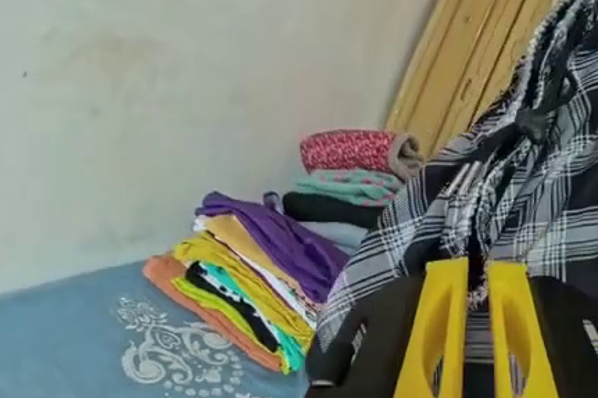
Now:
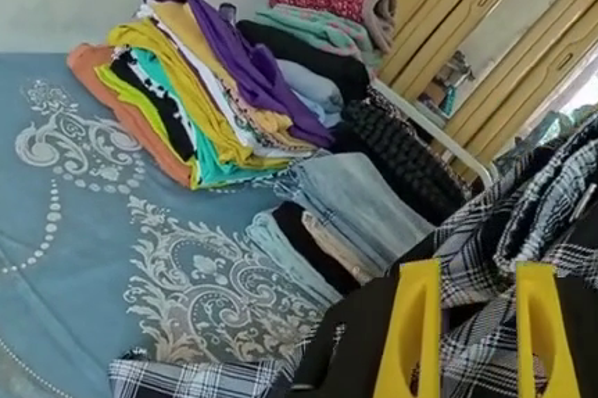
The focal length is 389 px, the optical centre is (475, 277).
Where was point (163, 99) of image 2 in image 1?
[240, 302]
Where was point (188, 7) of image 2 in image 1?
[236, 219]
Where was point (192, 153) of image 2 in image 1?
[277, 345]
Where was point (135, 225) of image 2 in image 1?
out of view
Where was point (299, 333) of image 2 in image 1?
out of view
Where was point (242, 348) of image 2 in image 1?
out of view
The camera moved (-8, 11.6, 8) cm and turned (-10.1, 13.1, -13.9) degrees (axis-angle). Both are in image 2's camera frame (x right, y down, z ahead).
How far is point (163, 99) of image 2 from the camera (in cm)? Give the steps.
Match in image 1: (240, 302)
Lens distortion: too large to triangulate
Depth ≈ 53.4 cm
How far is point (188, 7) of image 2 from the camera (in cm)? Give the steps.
Match in image 1: (236, 219)
Lens distortion: too large to triangulate
Depth ≈ 50.4 cm
